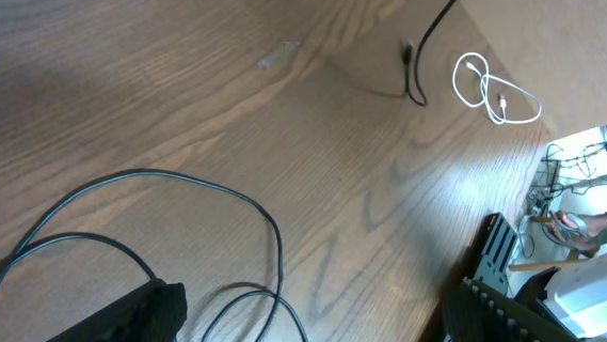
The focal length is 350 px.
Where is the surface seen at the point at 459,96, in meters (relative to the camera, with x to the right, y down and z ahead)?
(0.300, -0.143, 0.656)

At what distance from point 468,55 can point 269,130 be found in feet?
1.684

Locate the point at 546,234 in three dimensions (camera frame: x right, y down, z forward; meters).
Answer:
(1.624, 0.423, 2.225)

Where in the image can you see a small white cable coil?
[490,86]

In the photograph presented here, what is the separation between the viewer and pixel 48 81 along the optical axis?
0.338m

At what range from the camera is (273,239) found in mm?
401

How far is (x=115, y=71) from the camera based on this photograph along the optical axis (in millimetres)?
369

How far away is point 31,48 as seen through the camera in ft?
1.111

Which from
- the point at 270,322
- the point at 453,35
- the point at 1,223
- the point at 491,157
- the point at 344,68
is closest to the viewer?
the point at 1,223

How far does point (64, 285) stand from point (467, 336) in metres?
0.330

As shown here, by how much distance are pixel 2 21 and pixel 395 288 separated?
52.0cm

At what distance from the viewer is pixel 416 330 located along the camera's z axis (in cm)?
46.2

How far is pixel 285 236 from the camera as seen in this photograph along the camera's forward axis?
1.343 feet

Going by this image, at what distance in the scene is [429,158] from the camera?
0.567 metres

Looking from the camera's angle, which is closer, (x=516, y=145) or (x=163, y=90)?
(x=163, y=90)

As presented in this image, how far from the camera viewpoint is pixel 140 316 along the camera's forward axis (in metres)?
0.080

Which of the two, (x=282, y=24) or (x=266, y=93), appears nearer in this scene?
(x=266, y=93)

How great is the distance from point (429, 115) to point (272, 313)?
0.422 metres
